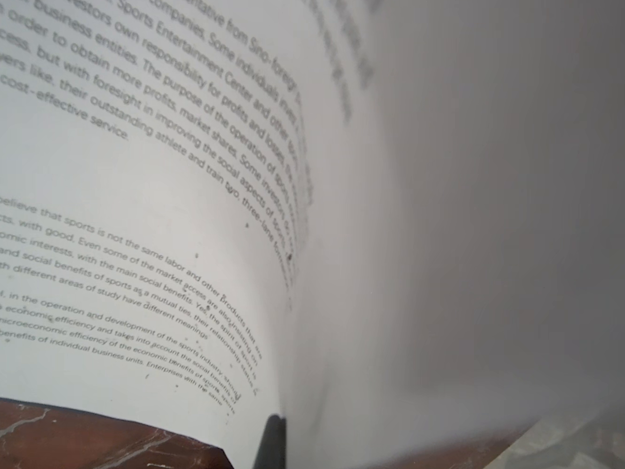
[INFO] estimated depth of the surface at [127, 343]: 0.139 m.
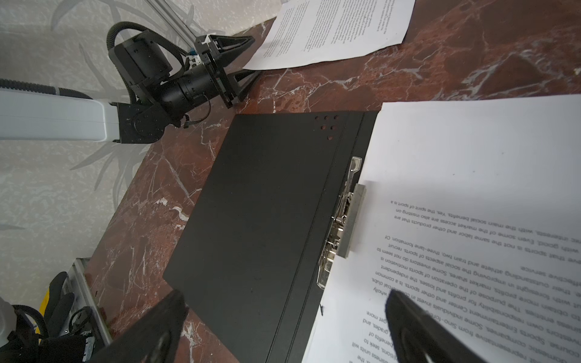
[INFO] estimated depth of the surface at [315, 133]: 0.286 m.
